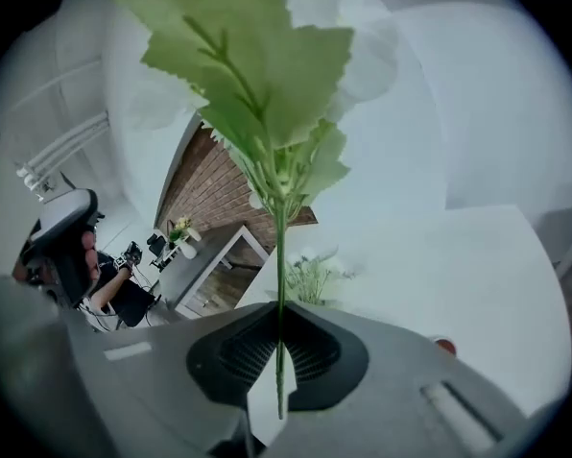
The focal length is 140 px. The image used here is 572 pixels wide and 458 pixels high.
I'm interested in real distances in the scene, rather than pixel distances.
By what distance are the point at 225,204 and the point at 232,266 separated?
1.336 m

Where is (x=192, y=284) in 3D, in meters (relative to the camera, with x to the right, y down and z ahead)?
(-0.579, 0.346, 0.767)

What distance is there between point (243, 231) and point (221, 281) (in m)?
1.366

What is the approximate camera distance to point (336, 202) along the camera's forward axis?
42.3cm

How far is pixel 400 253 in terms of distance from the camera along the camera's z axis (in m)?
0.279

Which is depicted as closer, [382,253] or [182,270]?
[382,253]

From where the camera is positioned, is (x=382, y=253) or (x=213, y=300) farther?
(x=213, y=300)

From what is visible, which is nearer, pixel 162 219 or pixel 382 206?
pixel 382 206

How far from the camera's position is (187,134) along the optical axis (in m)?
0.602

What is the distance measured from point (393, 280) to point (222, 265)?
2.506 meters

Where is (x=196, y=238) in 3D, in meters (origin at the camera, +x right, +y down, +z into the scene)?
(-0.944, 0.100, 1.372)

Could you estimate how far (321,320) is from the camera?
0.073 meters

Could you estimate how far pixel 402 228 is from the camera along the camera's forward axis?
1.056 ft

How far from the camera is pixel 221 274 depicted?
2139mm

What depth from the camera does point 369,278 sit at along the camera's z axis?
282 millimetres

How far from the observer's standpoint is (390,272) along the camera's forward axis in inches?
10.51

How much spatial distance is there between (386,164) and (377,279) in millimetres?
264

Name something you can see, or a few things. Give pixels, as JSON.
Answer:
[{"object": "thin green stem", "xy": [279, 276]}, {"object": "counter", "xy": [478, 276]}]
